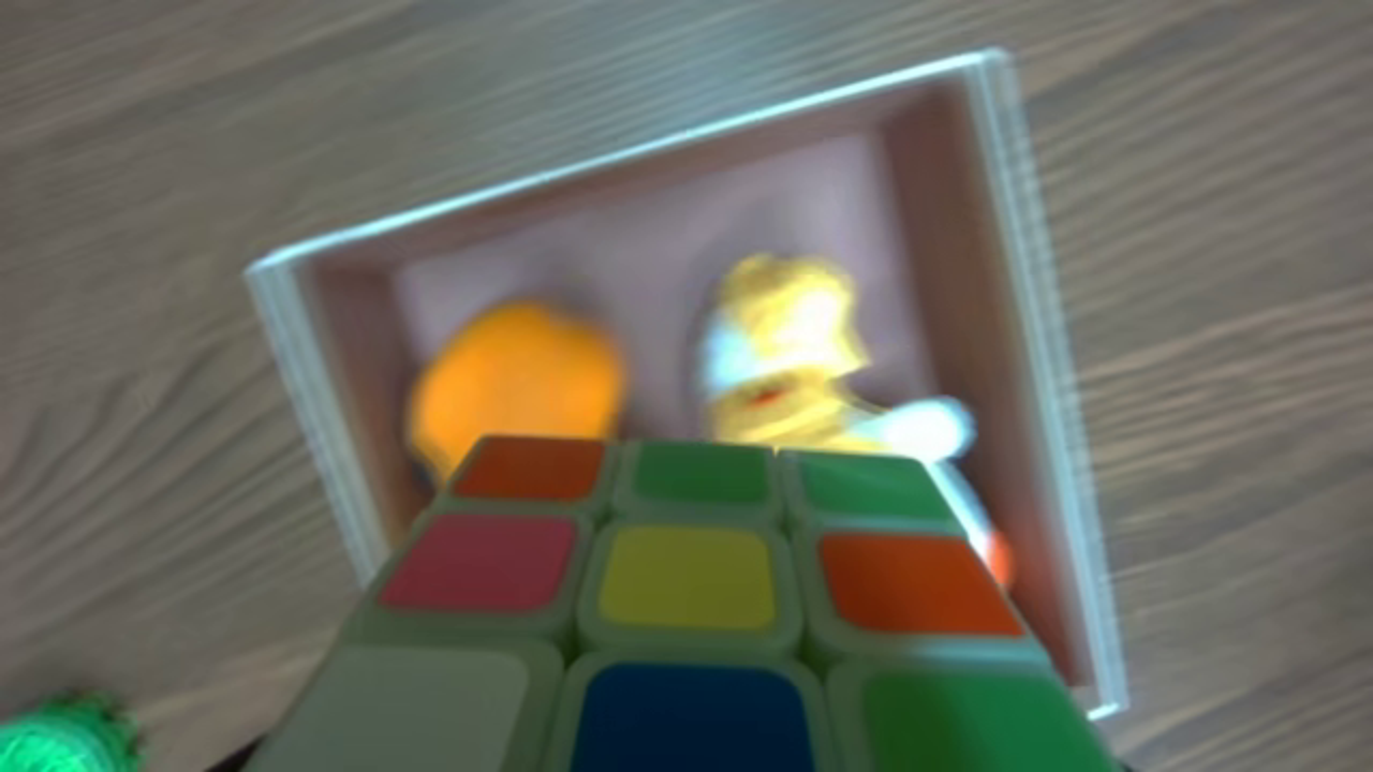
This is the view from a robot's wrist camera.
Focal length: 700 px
<question>What gripper opening do I need for the cube located at (689, 588)? Measure in cm. A rough figure will do. Leave out the unit.</question>
<answer>2</answer>
<question>For the cube located at (689, 588) and the orange toy located at (522, 376), whose distance to the camera is larger?</question>
<answer>orange toy</answer>
